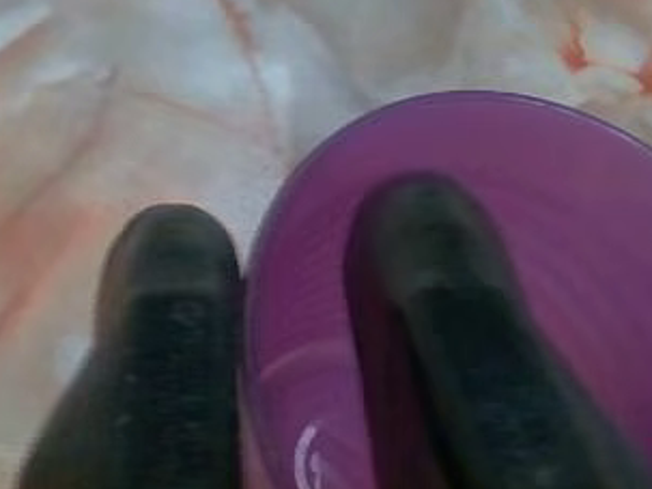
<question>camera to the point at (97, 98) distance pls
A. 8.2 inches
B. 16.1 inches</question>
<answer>A.</answer>
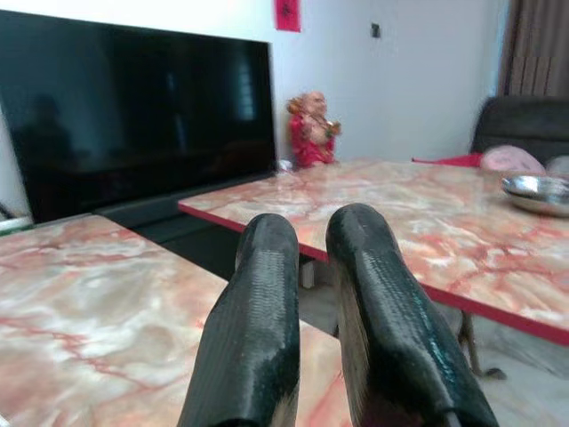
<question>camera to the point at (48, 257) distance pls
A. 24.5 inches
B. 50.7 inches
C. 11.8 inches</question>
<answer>A.</answer>
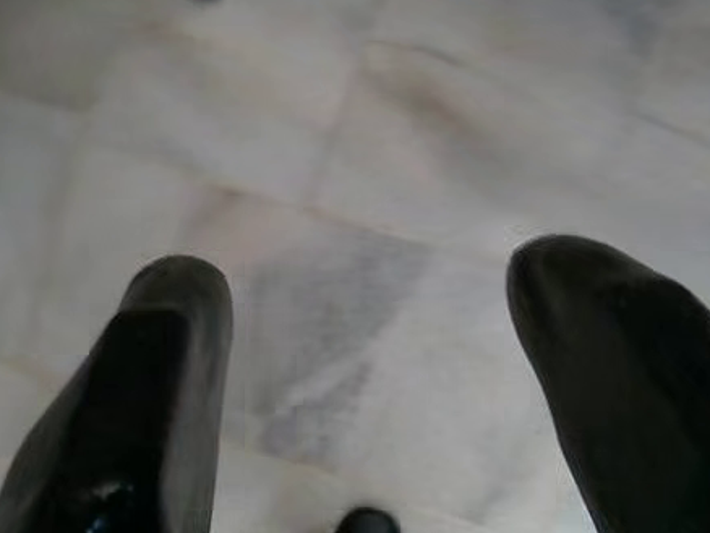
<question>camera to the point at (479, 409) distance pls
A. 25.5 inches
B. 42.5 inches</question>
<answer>A.</answer>
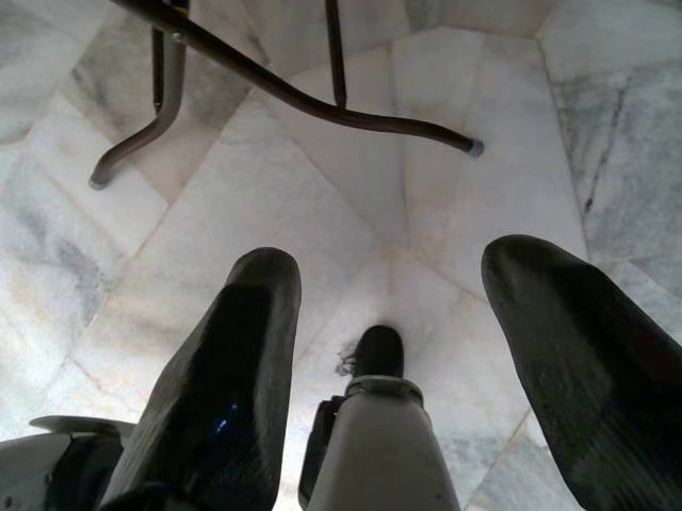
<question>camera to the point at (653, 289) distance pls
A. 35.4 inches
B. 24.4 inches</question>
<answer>B.</answer>
